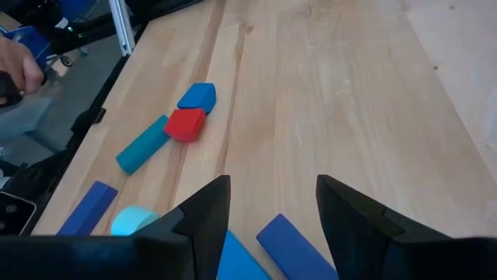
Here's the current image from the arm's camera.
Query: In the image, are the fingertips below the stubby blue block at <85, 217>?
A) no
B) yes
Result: A) no
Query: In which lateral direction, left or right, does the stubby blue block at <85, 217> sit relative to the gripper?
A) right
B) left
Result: B) left
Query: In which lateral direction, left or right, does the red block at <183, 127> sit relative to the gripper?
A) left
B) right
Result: A) left
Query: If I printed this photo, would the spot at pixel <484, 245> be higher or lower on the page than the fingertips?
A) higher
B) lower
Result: B) lower
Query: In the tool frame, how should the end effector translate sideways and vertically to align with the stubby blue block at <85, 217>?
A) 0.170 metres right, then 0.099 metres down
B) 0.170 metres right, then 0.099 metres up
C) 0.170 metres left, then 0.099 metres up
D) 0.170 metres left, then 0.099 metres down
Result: D) 0.170 metres left, then 0.099 metres down
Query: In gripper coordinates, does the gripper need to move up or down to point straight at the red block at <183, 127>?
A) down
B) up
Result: A) down
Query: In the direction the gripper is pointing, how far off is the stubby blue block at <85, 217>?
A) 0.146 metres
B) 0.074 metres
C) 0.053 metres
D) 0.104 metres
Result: D) 0.104 metres
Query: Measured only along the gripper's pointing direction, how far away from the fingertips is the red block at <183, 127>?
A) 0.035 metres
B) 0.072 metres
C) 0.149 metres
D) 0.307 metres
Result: C) 0.149 metres
